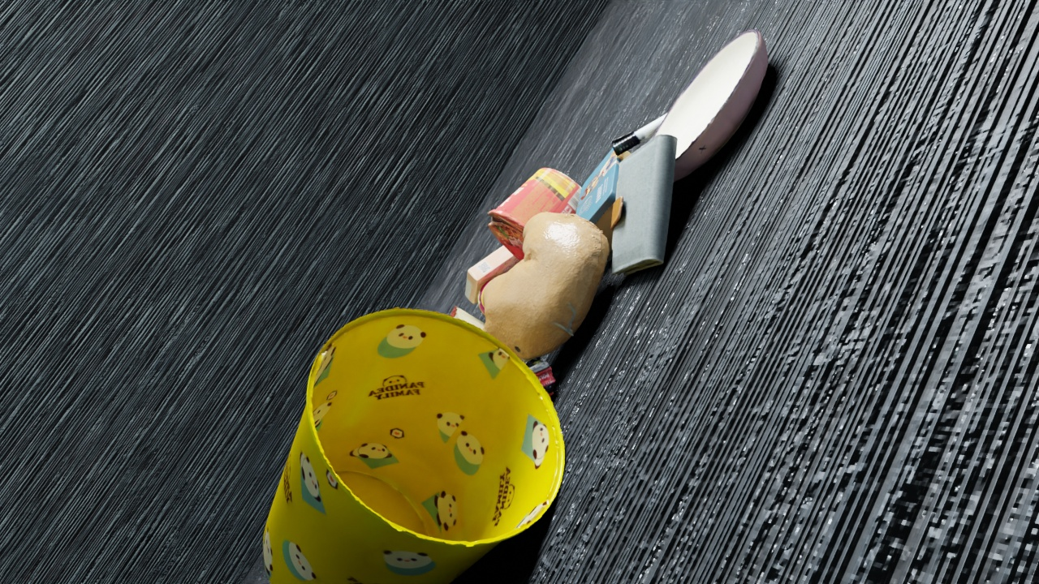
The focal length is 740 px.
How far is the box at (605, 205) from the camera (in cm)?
92.8
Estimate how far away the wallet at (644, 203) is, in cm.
77.0
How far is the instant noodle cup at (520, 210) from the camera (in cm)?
108.6
